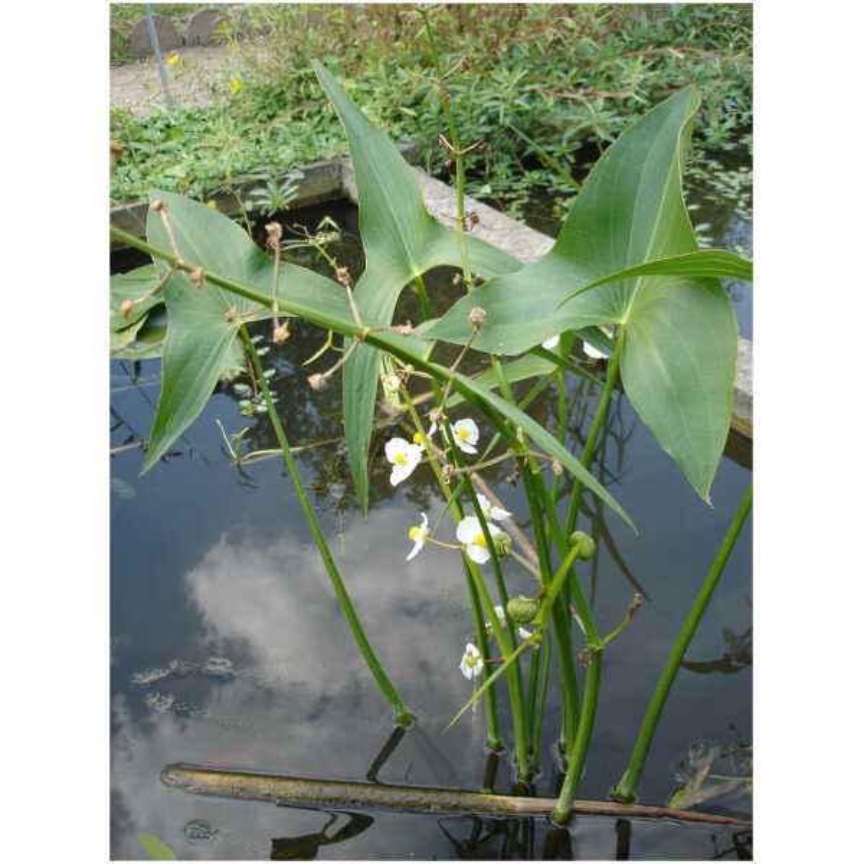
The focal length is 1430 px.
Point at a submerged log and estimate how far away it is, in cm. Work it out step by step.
Pixel: (403, 798)
Edge pixels: (162, 776), (749, 824)
Size in pixels = sqrt((749 - 162)^2 + (824 - 776)^2) = 589 px
Actual size ≈ 42.7 cm
Depth = focal length * actual size / size in pixels = 1430 * 42.7 / 589 = 103.7 cm
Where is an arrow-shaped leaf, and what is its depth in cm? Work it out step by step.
Pixel: (390, 258)
Edge pixels: (365, 509), (390, 141)
Size in pixels = sqrt((390 - 365)^2 + (509 - 141)^2) = 369 px
Actual size ≈ 23.6 cm
Depth = focal length * actual size / size in pixels = 1430 * 23.6 / 369 = 91.5 cm
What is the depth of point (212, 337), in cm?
85.1
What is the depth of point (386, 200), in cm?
92.1
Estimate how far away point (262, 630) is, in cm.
122.1
